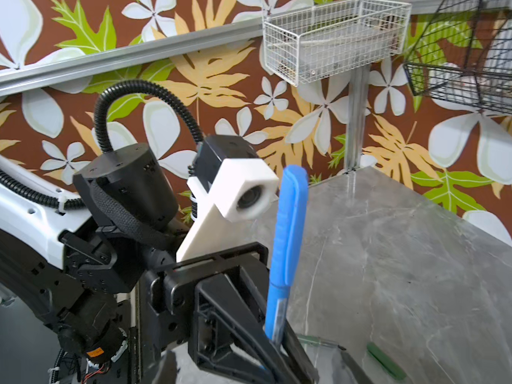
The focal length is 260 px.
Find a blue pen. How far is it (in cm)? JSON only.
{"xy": [294, 186], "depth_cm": 11.6}
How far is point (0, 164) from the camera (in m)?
0.264
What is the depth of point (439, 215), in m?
0.605
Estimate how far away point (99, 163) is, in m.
0.214
